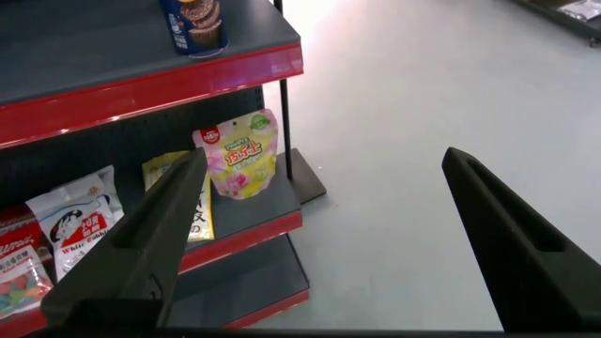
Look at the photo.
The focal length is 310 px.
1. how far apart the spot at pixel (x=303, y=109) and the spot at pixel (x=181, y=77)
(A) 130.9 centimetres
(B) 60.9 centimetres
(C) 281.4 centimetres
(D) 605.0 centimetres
A
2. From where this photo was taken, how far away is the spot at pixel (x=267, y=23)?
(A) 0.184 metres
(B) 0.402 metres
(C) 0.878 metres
B
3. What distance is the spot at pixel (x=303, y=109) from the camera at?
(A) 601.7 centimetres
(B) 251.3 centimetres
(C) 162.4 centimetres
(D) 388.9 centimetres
C
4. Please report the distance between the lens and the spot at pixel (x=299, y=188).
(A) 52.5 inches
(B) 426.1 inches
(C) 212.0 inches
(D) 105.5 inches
A
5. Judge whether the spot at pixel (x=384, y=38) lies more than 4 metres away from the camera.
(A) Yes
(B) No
B
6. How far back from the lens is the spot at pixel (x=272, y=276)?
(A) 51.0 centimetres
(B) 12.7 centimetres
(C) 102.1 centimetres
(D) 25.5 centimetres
C
